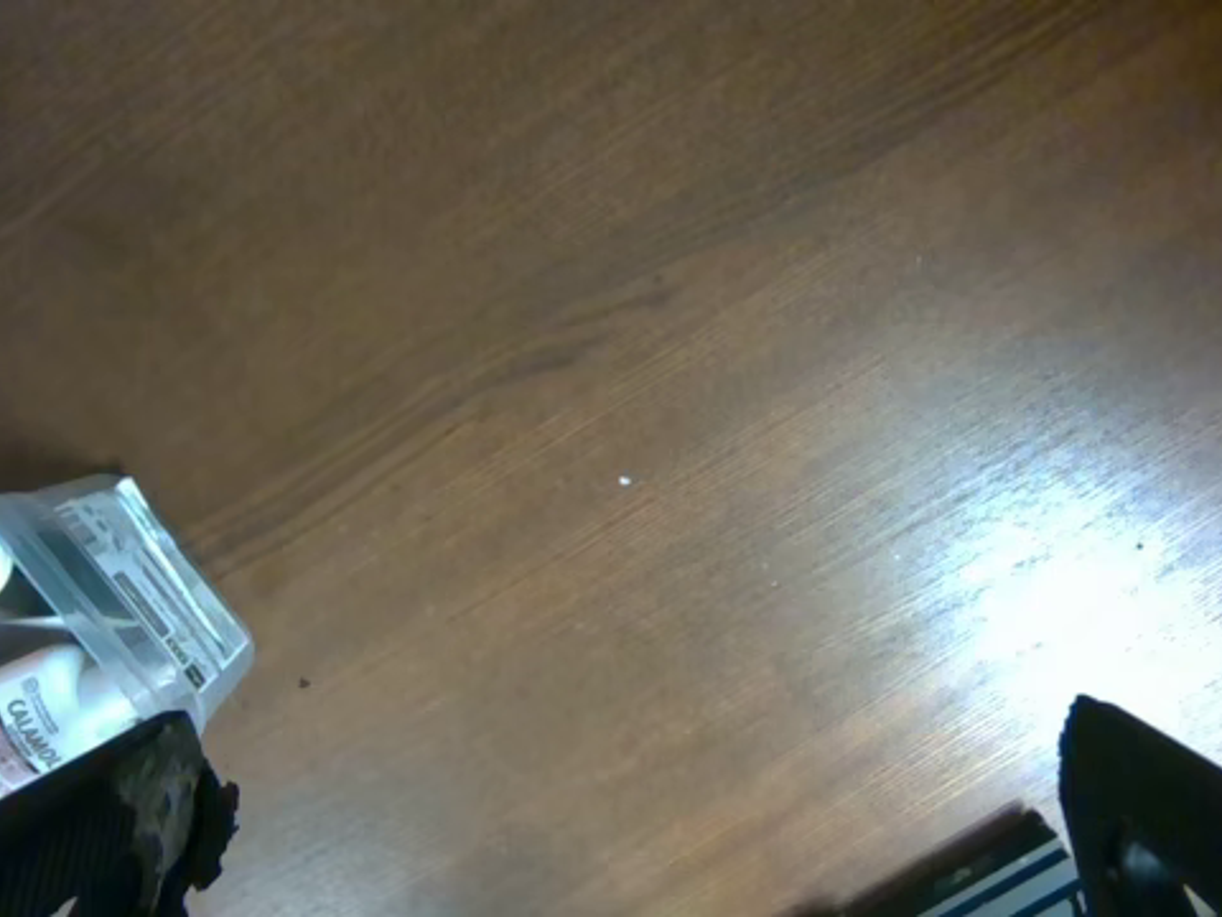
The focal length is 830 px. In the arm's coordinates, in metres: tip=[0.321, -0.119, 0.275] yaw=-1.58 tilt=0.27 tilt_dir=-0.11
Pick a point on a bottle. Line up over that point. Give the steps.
Bottle: pixel (16, 722)
Going straight down, the gripper lands at: (587, 432)
Offset right in the picture: about -0.251 m
Offset up in the picture: about -0.123 m
Picture right, in the arm's axes = (cos(yaw), sin(yaw)) = (cos(-1.58), sin(-1.58)) = (-0.009, -1.000)
Picture up, in the arm's axes = (-sin(yaw), cos(yaw)) = (1.000, -0.009)
Move = offset right * picture right + offset up * picture up = -0.251 * (-0.009, -1.000) + (-0.123) * (1.000, -0.009) = (-0.121, 0.252) m
Target = tip + move = (0.321, -0.119) + (-0.121, 0.252) = (0.200, 0.133) m
Distance to move = sqrt((-0.121)^2 + 0.252^2) = 0.280 m
Lined up already (within 0.02 m)? 0.280 >= 0.02, so no
